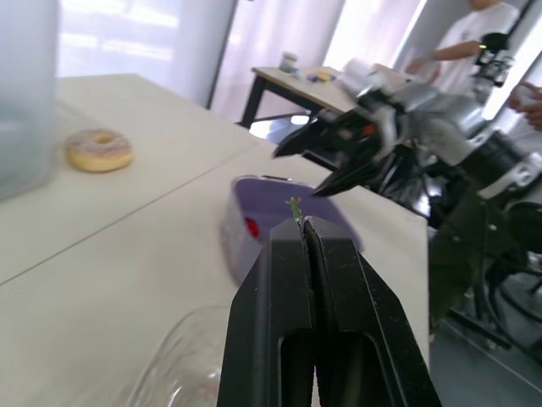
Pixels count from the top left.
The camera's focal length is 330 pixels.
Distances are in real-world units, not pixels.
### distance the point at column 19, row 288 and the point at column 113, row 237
about 10.0 cm

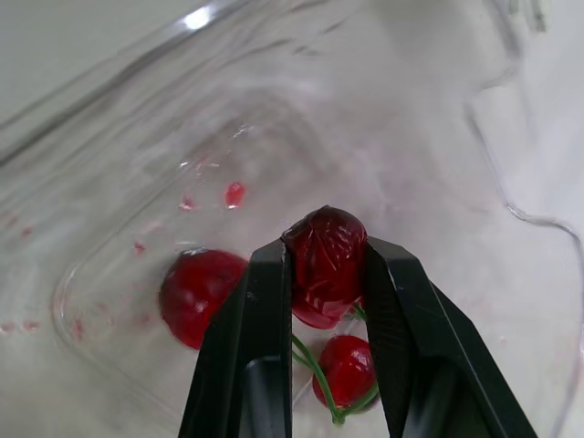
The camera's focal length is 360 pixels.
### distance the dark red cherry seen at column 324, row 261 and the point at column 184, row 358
about 7.0 cm

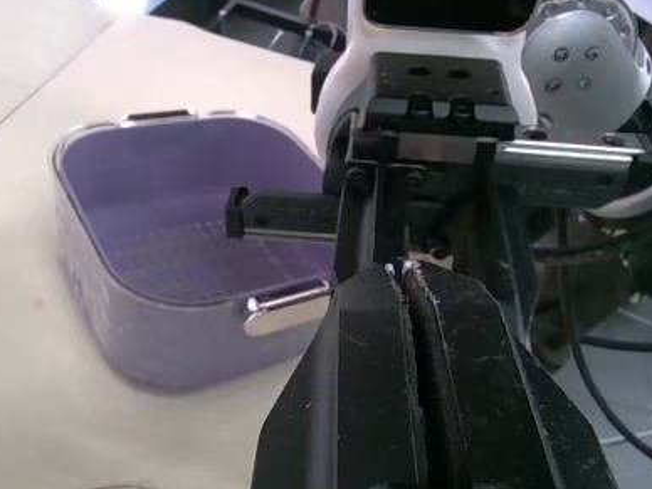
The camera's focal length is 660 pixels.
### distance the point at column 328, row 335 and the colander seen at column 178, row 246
about 34.3 cm

